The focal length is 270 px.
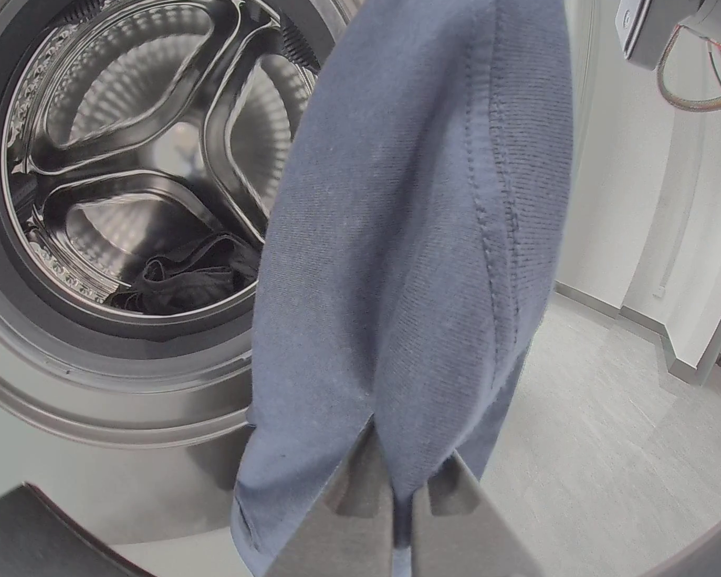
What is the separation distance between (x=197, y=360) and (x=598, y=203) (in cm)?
250.7

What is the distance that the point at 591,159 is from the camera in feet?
5.07

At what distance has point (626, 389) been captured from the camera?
2.425 ft

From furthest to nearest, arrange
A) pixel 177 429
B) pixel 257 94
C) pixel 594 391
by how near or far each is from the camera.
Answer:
pixel 594 391, pixel 257 94, pixel 177 429

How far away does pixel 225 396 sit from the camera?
22.5 cm

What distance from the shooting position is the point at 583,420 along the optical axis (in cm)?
59.5

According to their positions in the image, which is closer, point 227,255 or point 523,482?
point 227,255

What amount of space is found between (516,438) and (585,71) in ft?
7.86

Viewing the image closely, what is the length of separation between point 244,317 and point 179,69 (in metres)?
0.37

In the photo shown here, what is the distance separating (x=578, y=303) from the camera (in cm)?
181.3

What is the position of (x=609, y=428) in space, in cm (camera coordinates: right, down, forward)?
(72.3, 44.1, 56.0)

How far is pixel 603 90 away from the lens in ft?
4.28

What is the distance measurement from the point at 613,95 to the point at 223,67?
2.65 meters

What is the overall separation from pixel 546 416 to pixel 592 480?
229mm

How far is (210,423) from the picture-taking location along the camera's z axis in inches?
8.87

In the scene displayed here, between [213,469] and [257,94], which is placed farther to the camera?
[257,94]

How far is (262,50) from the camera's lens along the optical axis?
1.095 ft

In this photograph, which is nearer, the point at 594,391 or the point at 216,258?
the point at 216,258

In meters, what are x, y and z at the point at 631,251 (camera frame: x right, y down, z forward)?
(2.021, -0.246, 1.425)

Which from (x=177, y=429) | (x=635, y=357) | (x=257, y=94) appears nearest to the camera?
(x=177, y=429)

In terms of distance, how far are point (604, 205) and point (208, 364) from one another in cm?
249.9

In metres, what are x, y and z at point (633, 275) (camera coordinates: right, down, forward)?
(2.044, -0.060, 1.441)

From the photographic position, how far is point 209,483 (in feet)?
0.82
